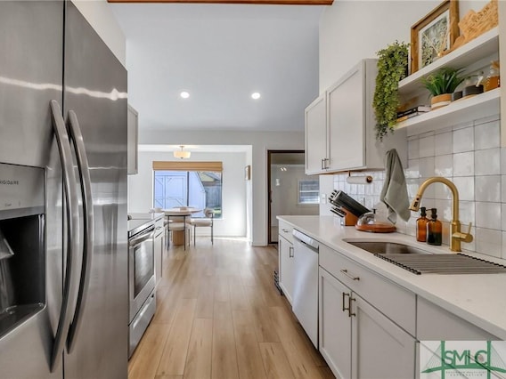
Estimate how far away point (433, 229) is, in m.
1.460
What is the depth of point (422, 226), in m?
1.558
